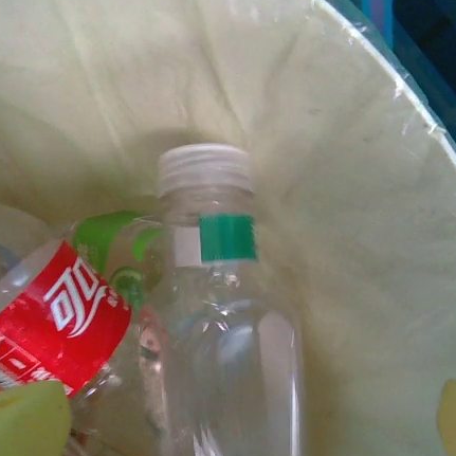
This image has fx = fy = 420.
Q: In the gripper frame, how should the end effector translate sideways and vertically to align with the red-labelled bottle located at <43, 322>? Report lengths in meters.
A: left: 0.079, down: 0.023
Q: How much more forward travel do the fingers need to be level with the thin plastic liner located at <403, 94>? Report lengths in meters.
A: 0.054
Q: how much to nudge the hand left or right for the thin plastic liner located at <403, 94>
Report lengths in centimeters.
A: right: 4.2
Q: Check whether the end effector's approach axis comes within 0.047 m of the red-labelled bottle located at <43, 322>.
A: No
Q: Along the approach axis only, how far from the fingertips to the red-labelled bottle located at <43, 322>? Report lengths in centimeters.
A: 6.0
